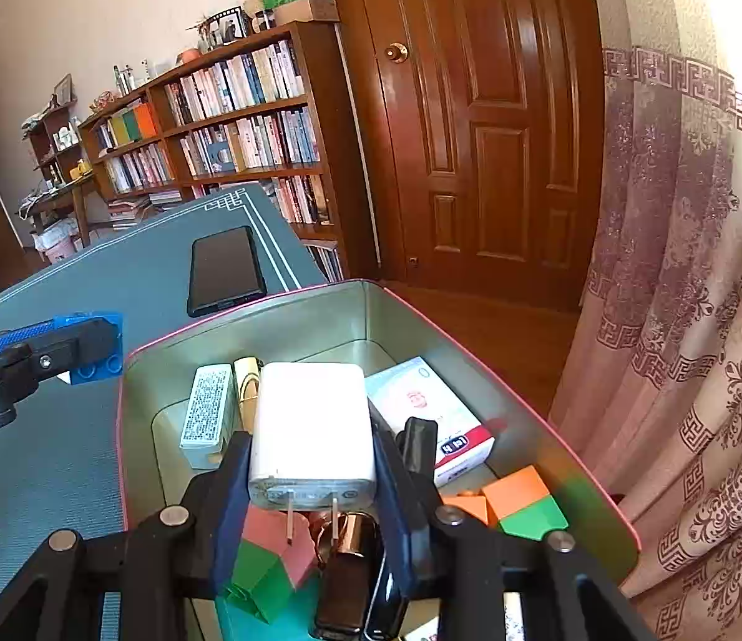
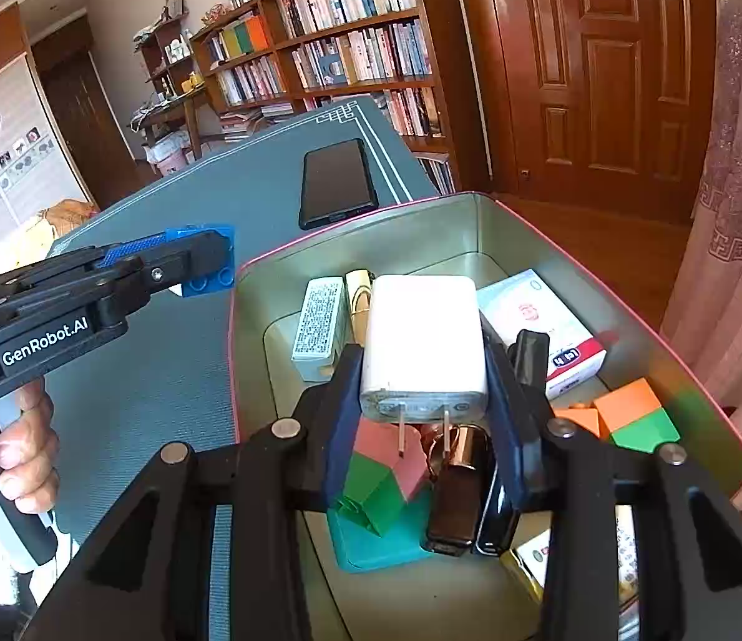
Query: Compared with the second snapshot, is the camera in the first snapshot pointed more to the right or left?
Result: right
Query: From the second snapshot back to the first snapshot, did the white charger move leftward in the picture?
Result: yes
